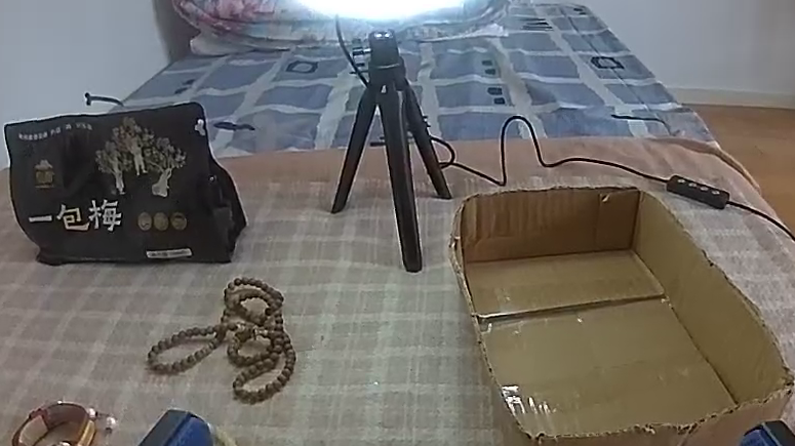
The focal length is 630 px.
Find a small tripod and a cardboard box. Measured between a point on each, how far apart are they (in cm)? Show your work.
Small tripod: at (387, 95), depth ≈ 53.3 cm
Cardboard box: at (631, 360), depth ≈ 42.6 cm
Difference in the image plane ≈ 27.7 cm
Depth difference = 53.3 − 42.6 = 10.7 cm
Straight-line distance = √(difference in the image plane² + depth difference²) = √(27.7² + 10.7²) = 29.7 cm
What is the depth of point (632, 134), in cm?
83.8
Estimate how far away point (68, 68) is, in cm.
87.6
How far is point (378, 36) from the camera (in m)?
0.514
